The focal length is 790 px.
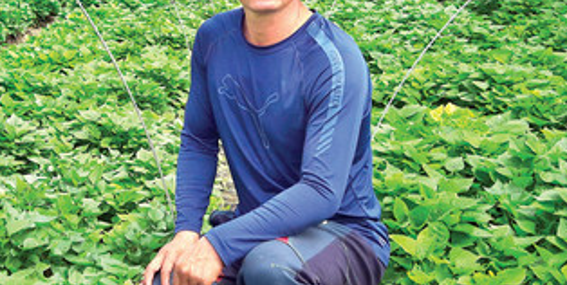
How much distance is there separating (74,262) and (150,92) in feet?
8.02

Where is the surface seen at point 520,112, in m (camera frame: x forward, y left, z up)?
(4.64, -1.32, 0.17)

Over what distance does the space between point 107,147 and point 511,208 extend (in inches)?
78.3

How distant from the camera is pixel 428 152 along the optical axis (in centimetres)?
359

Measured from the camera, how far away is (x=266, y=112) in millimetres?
2351

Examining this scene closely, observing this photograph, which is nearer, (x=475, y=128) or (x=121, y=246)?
(x=121, y=246)

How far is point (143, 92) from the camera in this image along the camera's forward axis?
488 centimetres

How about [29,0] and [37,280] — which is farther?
[29,0]

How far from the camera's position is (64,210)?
2929 millimetres

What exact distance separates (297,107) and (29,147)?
6.81ft

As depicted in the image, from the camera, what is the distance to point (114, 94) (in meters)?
4.92

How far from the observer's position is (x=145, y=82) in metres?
4.96

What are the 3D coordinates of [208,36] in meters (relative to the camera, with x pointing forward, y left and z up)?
(2.50, 0.24, 0.33)

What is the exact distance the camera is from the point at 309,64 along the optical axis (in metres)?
2.29

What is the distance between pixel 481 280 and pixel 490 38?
442 cm

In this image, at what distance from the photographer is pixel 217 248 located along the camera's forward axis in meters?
2.17

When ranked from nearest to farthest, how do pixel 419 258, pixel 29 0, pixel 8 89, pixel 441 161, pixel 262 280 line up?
1. pixel 262 280
2. pixel 419 258
3. pixel 441 161
4. pixel 8 89
5. pixel 29 0

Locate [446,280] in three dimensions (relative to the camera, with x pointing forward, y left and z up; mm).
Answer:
(2505, -492, -419)

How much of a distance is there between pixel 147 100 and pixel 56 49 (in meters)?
1.36

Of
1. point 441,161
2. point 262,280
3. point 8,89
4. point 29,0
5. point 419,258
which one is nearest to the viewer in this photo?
point 262,280

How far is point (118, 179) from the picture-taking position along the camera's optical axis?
347 cm

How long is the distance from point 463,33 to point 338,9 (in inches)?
58.2

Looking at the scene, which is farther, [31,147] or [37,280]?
[31,147]
